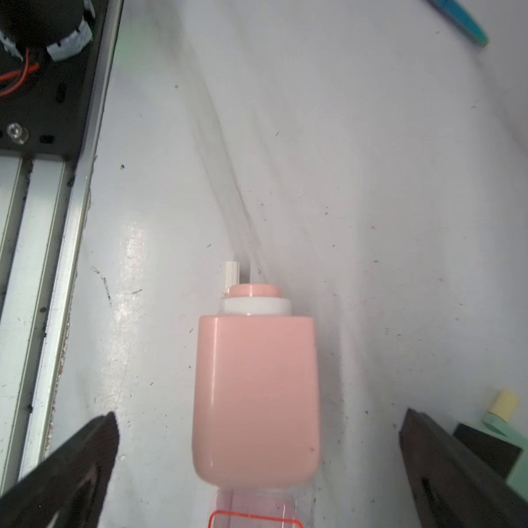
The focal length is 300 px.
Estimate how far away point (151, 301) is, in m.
0.20
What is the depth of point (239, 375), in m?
0.12
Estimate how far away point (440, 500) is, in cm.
7.9
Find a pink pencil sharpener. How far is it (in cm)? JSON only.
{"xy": [256, 389], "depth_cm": 12.1}
